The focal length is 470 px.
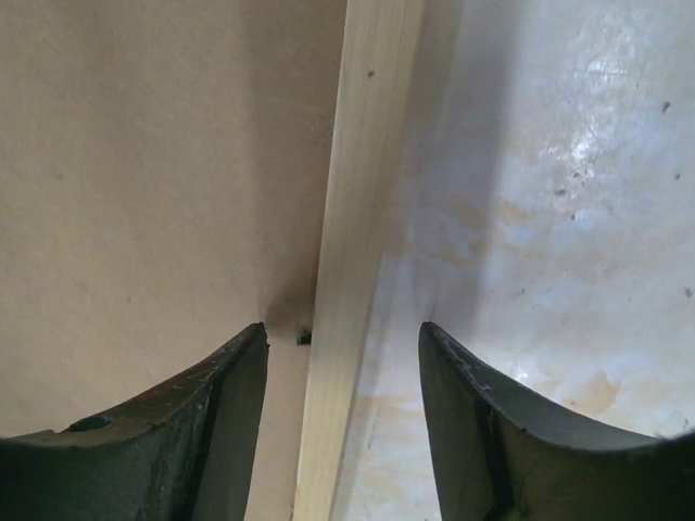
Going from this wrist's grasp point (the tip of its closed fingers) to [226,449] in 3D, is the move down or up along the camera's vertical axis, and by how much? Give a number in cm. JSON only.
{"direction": "down", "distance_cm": 1.8}

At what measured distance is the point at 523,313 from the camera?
0.463 ft

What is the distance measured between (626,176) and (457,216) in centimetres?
4.2

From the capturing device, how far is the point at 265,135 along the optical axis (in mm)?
120

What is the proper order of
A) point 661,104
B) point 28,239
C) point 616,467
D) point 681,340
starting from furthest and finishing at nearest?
1. point 28,239
2. point 681,340
3. point 661,104
4. point 616,467

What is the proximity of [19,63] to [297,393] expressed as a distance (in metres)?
0.130

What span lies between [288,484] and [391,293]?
0.373 ft

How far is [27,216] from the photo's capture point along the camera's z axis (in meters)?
0.150

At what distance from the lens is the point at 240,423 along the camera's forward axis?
0.109m

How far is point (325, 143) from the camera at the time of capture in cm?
11.9

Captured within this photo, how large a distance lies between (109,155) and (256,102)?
4.8 centimetres

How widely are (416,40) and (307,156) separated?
3.8 centimetres

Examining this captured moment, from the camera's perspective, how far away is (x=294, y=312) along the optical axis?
15.0 cm

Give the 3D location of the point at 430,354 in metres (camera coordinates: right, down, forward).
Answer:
(0.022, 0.025, 0.124)

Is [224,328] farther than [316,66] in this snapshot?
Yes

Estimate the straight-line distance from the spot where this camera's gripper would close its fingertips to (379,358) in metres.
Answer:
0.022

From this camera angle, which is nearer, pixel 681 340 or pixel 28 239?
pixel 681 340

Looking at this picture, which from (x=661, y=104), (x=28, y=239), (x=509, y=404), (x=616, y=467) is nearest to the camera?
(x=616, y=467)

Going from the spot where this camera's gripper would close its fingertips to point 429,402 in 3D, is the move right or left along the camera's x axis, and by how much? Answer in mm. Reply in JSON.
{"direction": "right", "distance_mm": 24}

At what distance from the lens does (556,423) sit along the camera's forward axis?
0.070 meters

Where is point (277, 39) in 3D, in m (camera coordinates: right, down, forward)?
(-0.016, -0.051, 0.108)

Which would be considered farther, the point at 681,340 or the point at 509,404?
the point at 681,340

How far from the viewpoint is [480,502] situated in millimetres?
79

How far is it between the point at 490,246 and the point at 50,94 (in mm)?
126

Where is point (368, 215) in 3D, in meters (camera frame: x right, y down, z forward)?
(0.006, -0.012, 0.128)

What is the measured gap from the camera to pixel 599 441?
5.8 cm

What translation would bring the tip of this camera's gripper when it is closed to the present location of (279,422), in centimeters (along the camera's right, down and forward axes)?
(-2.5, 4.2, 3.3)
